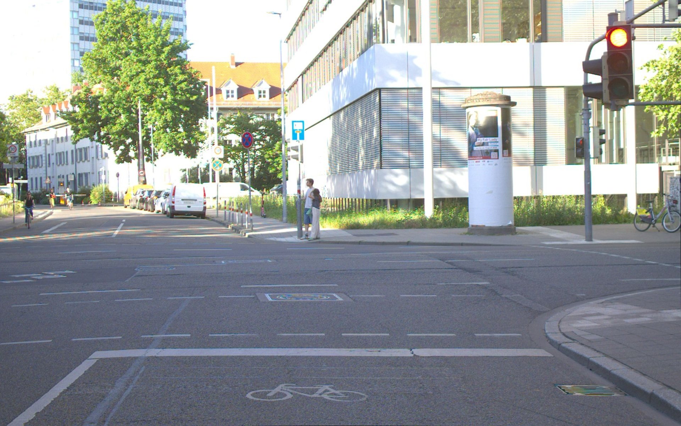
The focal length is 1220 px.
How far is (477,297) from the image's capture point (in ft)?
55.3

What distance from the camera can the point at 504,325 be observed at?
45.4 feet

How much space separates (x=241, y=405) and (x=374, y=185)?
42144 mm

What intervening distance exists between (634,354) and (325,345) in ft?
9.77

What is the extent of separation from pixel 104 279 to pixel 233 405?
40.5 ft

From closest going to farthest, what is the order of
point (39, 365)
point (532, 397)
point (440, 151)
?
point (532, 397)
point (39, 365)
point (440, 151)

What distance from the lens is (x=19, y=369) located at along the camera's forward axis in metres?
10.7

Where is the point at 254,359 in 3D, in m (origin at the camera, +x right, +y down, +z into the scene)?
(-0.75, 1.35, 10.97)

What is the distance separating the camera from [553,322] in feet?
46.7

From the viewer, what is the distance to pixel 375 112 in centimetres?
5089

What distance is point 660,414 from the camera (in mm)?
8692

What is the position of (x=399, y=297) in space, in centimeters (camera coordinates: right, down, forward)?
(84, 122, 1681)

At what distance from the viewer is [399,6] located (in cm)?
5167

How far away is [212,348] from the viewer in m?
11.7

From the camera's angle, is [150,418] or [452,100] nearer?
[150,418]

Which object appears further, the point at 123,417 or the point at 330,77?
the point at 330,77

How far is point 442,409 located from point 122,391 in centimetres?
249

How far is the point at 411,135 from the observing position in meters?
47.1

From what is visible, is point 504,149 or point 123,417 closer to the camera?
point 123,417

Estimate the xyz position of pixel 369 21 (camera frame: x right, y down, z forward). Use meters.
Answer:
(1.34, -8.12, 53.18)

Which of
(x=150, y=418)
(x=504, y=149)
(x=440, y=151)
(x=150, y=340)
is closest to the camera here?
(x=150, y=418)

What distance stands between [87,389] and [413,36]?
130ft

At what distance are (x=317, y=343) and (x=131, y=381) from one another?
291cm
